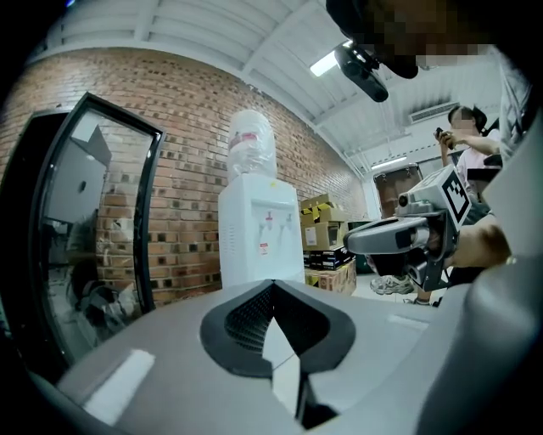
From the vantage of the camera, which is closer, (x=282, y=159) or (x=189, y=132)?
(x=189, y=132)

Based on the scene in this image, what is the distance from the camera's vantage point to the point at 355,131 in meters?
2.474

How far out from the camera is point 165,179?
0.583m

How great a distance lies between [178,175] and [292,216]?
678 millimetres

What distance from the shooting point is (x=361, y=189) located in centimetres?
410.2

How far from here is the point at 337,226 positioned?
3.591 ft

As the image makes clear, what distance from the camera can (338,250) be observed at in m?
0.977

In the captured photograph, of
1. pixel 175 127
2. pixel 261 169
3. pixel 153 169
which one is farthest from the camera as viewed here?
pixel 175 127

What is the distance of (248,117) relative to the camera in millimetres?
579

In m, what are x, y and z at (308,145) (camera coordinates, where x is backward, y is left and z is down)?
(-1.759, -0.579, -1.086)

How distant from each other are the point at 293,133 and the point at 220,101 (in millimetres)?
1009

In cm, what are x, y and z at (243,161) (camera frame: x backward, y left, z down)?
(-53.6, 11.7, -24.9)

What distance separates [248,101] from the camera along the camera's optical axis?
42.71 inches

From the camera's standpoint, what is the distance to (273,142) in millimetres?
632

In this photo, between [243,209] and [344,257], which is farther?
[344,257]

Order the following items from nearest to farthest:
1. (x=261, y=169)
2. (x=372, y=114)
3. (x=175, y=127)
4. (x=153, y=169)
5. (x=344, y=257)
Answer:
(x=153, y=169)
(x=261, y=169)
(x=175, y=127)
(x=344, y=257)
(x=372, y=114)

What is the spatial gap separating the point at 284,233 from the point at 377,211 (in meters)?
5.028

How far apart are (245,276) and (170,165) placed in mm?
735

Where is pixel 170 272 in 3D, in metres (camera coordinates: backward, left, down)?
(-0.537, 0.520, 0.287)

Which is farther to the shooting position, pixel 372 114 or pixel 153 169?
pixel 372 114

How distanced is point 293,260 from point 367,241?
47.2 cm

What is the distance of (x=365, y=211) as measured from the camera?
3991 millimetres

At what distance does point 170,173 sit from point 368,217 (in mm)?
5449
